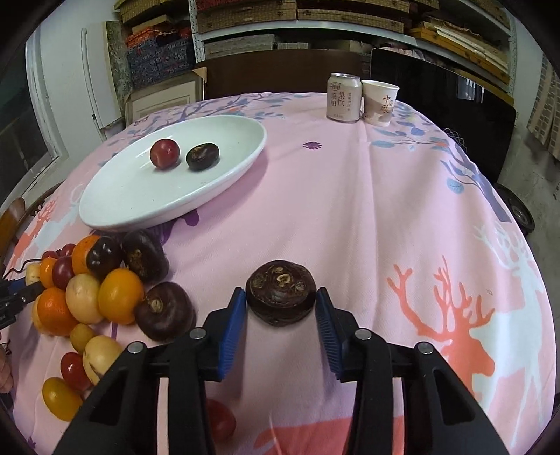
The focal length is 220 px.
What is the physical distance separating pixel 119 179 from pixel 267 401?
0.33 m

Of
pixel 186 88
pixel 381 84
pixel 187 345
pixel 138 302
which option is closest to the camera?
pixel 187 345

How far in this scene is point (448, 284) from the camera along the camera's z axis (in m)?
0.12

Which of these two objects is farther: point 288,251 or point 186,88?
point 186,88

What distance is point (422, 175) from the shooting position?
0.682ft

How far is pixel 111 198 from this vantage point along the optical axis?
215 millimetres

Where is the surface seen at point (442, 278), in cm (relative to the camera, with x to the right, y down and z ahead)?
(12.0, 2.9, 12.6)

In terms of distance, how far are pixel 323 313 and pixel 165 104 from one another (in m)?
1.40

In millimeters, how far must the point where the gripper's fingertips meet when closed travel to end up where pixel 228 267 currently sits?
50

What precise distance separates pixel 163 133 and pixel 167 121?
0.18m

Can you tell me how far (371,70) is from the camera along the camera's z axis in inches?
27.47

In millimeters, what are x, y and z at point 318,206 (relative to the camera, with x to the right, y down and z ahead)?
(33, -30, 191)

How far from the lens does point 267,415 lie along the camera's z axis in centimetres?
8.5

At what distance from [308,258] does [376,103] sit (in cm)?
33.3

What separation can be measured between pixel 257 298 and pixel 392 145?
298 mm

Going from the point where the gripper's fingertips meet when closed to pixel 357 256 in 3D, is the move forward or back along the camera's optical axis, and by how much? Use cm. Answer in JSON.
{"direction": "forward", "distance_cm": 1.9}

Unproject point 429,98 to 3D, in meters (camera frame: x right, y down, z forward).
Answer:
(1.629, -1.544, 1.560)

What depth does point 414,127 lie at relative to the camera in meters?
0.32

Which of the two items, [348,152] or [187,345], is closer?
[187,345]

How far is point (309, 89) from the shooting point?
35.21 inches

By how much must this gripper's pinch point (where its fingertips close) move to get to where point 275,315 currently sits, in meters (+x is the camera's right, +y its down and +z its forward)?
(-0.004, 0.004, -0.019)

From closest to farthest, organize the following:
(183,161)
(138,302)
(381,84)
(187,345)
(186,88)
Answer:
(187,345), (138,302), (183,161), (381,84), (186,88)

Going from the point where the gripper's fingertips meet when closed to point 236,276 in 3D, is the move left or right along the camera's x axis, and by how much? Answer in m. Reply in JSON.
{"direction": "left", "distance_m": 0.033}

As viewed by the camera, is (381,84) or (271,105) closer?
(381,84)

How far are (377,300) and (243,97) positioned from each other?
22.20 inches

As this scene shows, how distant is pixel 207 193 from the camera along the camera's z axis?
0.544 feet

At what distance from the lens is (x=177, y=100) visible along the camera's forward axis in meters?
0.95
